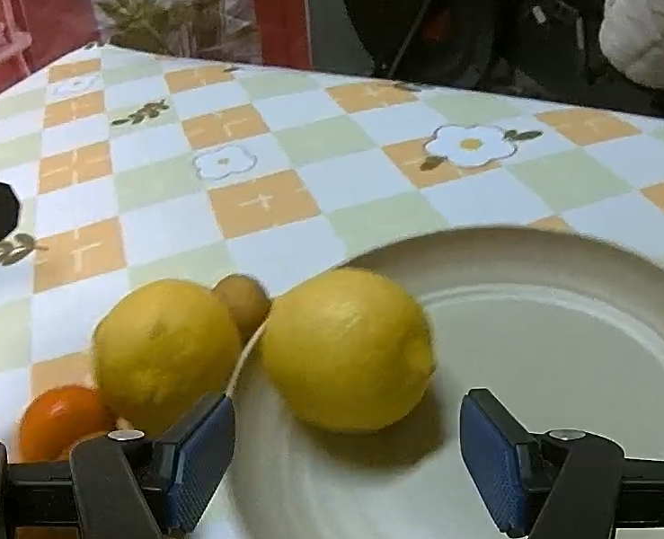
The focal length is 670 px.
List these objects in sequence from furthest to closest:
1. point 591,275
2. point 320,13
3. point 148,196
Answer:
point 320,13
point 148,196
point 591,275

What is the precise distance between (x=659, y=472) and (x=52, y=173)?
1.447ft

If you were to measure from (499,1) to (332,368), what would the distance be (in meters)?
1.092

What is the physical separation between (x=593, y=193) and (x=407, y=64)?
1.109 m

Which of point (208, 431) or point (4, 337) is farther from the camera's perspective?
point (4, 337)

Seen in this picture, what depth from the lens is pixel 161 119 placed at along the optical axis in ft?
1.595

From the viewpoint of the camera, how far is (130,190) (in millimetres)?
409

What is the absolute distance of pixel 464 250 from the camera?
29.2cm

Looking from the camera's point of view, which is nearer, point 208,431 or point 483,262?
point 208,431

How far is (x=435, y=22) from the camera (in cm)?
125.5

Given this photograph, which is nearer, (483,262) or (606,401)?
(606,401)

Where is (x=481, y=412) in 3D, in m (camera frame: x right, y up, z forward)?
(0.028, -0.027, 0.122)

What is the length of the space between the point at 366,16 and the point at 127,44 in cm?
59.9

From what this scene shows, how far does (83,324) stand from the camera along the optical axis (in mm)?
316

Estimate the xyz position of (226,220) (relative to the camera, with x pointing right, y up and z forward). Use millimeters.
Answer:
(-59, 27, 371)

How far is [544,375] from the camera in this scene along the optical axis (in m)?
0.250

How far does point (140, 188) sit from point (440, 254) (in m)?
0.211

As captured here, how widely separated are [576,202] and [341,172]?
0.454 ft

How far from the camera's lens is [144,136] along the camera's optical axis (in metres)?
0.467

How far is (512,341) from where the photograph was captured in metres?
0.266

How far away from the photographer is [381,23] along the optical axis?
1384mm

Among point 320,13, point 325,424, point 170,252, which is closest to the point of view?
point 325,424

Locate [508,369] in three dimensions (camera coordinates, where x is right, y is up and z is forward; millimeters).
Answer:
(69, -40, 256)
